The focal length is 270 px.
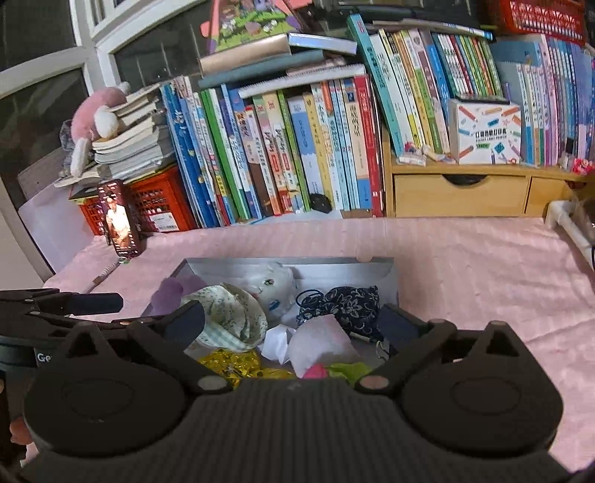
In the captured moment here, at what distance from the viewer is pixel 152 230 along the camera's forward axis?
1.825 feet

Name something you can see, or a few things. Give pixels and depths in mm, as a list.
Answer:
- white cloth (320, 343): 215 mm
- white plush toy (273, 284): 303 mm
- green checked hat (230, 316): 245 mm
- dark floral pouch (350, 305): 266 mm
- grey box (290, 264): 351 mm

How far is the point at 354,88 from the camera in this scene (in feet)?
1.215

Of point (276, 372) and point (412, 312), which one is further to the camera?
point (412, 312)

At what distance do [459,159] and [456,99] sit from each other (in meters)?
0.097

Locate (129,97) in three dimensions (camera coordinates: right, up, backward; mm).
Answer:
(-345, 292, -453)

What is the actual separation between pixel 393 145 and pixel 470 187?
0.467 feet

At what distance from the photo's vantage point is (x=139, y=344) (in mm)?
68

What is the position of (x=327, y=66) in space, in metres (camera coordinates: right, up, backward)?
(0.049, 0.254, -0.358)

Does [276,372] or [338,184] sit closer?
[276,372]

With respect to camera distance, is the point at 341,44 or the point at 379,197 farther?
the point at 379,197

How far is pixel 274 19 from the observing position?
1.216ft

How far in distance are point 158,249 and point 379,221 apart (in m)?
0.414

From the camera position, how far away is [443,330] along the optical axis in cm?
7.8

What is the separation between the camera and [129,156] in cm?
44.7

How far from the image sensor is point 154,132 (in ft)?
1.361

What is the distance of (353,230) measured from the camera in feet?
1.403

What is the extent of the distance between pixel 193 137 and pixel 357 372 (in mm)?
434
